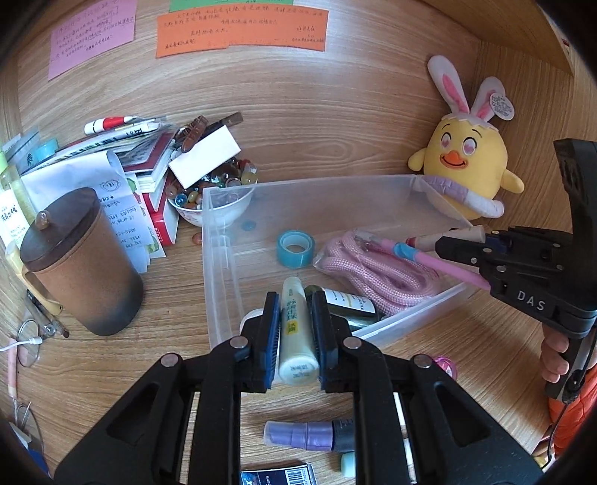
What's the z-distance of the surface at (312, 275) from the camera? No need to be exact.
23cm from the camera.
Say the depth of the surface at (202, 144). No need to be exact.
It's about 20cm away.
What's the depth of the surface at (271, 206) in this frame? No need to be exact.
23cm.
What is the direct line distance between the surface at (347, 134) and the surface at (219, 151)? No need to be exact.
My estimate is 20cm.
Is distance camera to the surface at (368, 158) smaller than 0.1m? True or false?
False.
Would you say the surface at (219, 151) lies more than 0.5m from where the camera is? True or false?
False.
